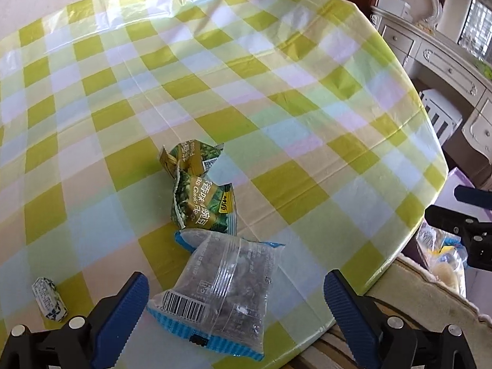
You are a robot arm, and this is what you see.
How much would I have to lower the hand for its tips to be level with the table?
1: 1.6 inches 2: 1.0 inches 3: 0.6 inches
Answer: 1
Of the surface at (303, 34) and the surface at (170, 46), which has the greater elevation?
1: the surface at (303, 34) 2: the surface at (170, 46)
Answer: 1
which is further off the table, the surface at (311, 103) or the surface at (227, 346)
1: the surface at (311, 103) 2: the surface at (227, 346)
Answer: 2
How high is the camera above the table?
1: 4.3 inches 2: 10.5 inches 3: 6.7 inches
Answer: 3
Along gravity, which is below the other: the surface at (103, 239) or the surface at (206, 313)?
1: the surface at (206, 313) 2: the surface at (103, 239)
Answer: 2
